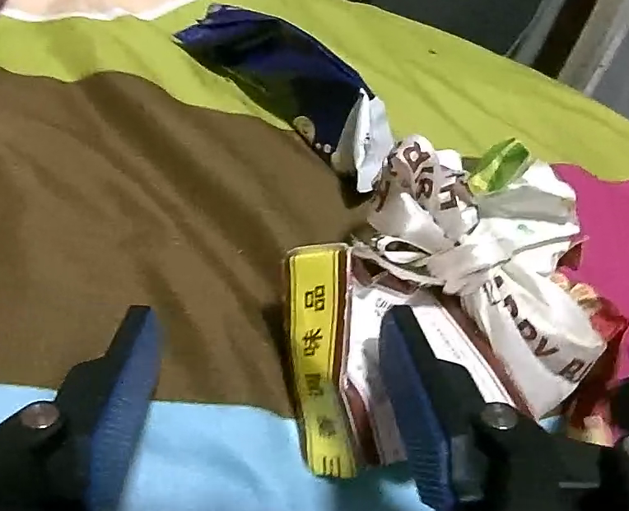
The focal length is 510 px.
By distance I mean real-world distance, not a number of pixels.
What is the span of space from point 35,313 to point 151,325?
40 millimetres

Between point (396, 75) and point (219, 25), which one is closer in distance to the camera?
point (219, 25)

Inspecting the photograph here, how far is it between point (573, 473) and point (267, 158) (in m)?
0.166

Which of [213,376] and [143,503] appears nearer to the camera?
[143,503]

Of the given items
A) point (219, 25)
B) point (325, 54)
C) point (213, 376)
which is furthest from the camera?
point (219, 25)

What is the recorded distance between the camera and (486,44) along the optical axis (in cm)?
120.8

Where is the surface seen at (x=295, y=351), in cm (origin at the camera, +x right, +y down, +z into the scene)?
(-0.5, 2.5, 13.0)

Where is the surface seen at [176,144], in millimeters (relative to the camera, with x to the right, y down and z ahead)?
(-54, -43, 188)

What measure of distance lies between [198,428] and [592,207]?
23.8cm

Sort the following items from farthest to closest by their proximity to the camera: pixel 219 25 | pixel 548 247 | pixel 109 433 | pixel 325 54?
pixel 219 25
pixel 325 54
pixel 548 247
pixel 109 433

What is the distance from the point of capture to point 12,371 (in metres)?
0.114

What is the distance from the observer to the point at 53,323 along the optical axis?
0.414 feet

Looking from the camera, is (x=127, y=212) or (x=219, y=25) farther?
(x=219, y=25)

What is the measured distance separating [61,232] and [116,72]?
0.098 metres

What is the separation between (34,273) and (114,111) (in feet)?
0.289

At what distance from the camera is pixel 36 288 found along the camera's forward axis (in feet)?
0.427

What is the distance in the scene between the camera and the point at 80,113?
185mm

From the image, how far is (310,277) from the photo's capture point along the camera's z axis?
130 millimetres

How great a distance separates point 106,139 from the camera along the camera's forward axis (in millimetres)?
179

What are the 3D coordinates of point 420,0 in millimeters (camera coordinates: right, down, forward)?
(268, -603, 1088)

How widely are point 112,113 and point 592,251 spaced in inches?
9.37

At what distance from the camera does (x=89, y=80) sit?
20.0 cm

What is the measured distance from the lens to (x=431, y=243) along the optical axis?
0.466ft
